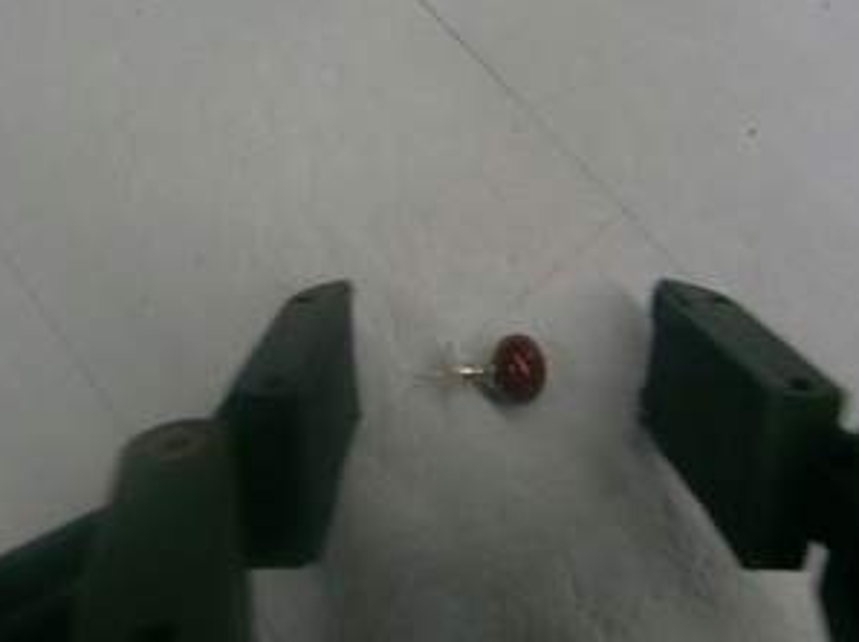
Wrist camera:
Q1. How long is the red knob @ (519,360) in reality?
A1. 0.4 inches

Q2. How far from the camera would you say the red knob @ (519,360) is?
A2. 3.9 inches

